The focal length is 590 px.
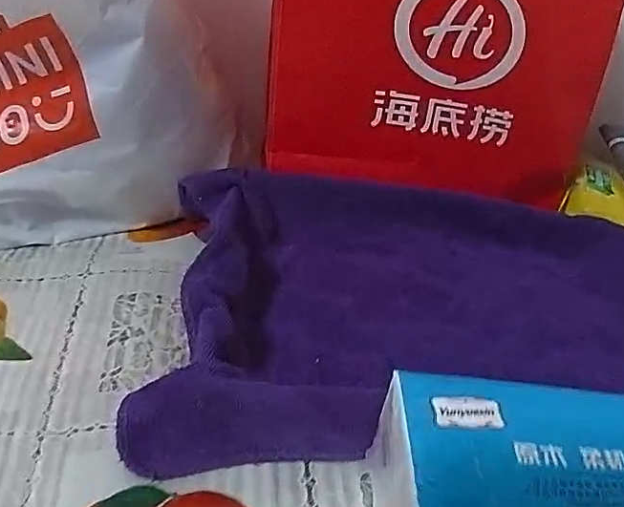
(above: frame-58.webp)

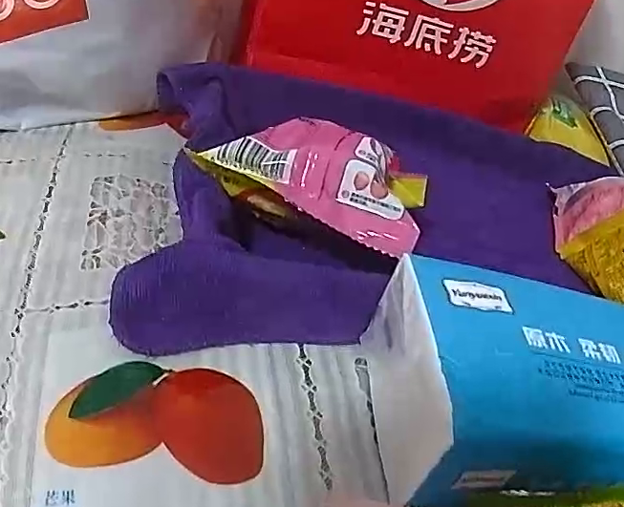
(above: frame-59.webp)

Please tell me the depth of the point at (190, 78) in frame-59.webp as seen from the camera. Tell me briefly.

354 mm.

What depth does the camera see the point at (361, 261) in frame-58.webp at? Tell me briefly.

Depth: 379 mm.

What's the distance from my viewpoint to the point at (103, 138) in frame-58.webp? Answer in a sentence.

I'd say 332 mm.

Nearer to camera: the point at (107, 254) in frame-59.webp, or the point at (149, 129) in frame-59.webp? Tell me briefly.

The point at (107, 254) in frame-59.webp.

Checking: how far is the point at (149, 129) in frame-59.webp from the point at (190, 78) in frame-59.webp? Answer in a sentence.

They're about 43 mm apart.

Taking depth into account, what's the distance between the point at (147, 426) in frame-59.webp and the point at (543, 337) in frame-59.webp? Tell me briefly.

Straight line: 151 mm.

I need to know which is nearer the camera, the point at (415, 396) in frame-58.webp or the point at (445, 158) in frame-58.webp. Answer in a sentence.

The point at (415, 396) in frame-58.webp sits closer.

